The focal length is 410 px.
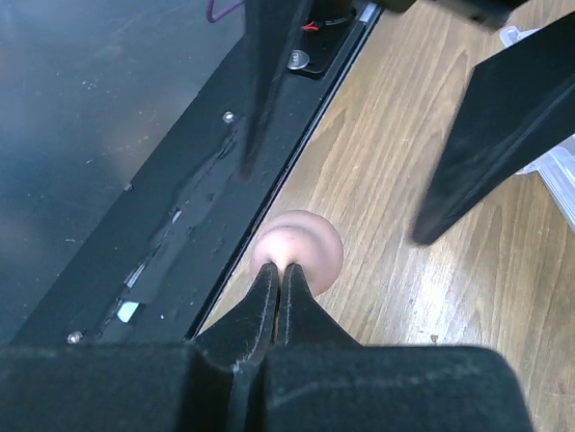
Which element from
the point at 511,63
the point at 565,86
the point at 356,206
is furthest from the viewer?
the point at 356,206

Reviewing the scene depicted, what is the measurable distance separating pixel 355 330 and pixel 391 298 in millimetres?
38

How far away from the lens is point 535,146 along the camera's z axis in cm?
11.7

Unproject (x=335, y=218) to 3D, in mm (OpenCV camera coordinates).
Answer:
(41, 2, 346)

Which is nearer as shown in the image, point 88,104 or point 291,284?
point 291,284

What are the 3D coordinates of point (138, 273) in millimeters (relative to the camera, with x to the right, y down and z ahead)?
(-121, 47, 334)

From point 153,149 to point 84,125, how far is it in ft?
0.284

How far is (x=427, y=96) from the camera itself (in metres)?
0.408

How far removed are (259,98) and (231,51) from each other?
1.241 feet

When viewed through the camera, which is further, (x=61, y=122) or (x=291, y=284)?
(x=61, y=122)

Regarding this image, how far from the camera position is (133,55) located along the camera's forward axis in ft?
1.549

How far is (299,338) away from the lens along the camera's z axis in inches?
3.24

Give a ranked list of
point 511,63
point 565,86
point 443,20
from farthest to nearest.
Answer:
point 443,20 → point 511,63 → point 565,86

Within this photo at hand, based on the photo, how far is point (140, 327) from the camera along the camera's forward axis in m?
0.313

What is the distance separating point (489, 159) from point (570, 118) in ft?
0.076

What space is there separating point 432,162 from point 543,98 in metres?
0.266

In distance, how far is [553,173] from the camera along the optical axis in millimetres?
345

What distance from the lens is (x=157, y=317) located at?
1.037 ft

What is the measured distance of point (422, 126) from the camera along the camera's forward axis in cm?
38.9

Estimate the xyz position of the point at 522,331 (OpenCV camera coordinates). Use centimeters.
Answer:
(17.0, 8.4, 28.6)

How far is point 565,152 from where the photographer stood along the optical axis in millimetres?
335

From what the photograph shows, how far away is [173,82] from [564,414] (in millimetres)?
450
